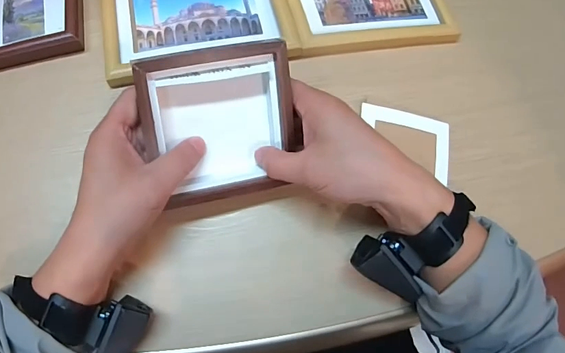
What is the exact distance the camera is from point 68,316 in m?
0.28

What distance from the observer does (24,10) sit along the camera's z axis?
0.38m

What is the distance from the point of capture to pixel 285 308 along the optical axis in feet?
1.19

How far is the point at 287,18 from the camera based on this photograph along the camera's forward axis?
41.5 centimetres

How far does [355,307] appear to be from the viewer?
370 mm

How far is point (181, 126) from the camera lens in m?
0.33

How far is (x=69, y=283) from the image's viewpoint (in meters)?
0.27

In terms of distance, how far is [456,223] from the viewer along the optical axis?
1.015ft

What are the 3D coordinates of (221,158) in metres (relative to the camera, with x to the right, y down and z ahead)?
(-0.051, -0.015, 0.345)

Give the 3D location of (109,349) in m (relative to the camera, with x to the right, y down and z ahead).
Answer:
(-0.131, 0.141, 0.298)

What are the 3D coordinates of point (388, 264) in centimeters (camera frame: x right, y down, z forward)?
(8.8, 7.0, 32.9)

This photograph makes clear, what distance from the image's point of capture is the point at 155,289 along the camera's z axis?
1.163ft
